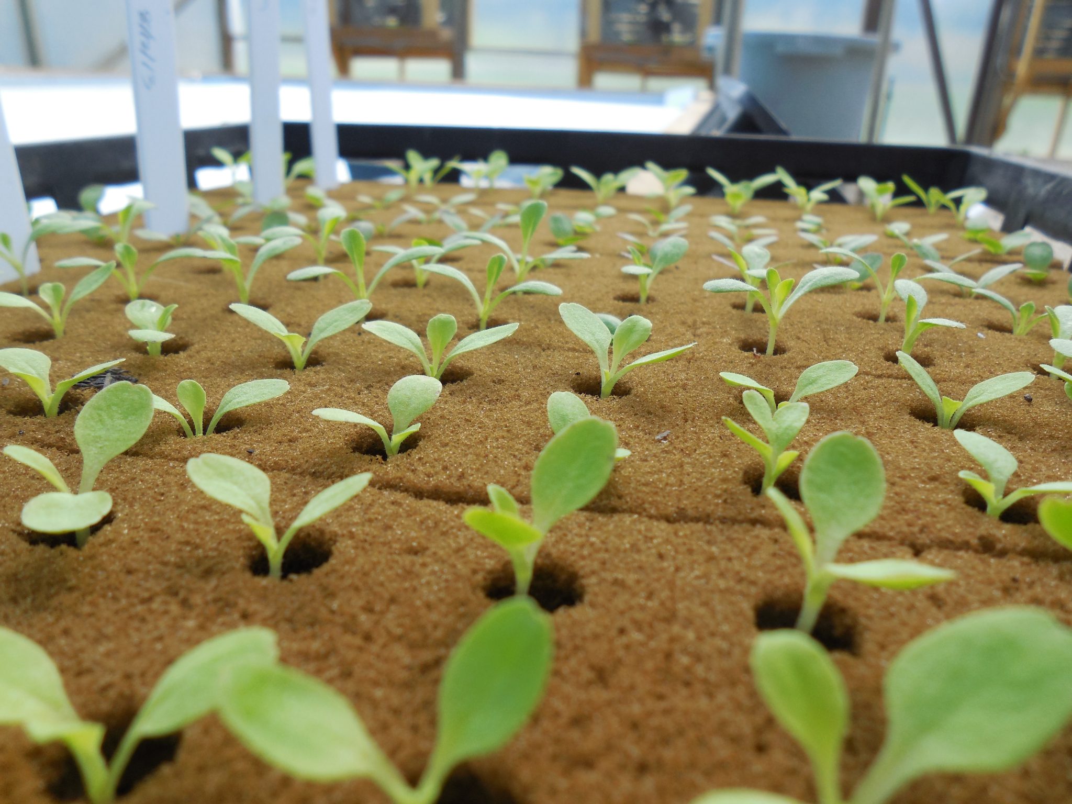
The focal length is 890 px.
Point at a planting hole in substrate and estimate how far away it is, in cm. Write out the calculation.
Position in the image: (823, 631)
Endpoints: (756, 607), (856, 634)
Size in the image = sqrt((856 - 756)^2 + (634 - 607)^2) = 104 px
Physical size: about 1.2 cm
Depth = focal length * physical size / size in the image = 890 * 1.2 / 104 = 10.3 cm
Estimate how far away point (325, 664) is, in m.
0.093
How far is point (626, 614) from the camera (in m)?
0.101
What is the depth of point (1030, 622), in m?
0.076
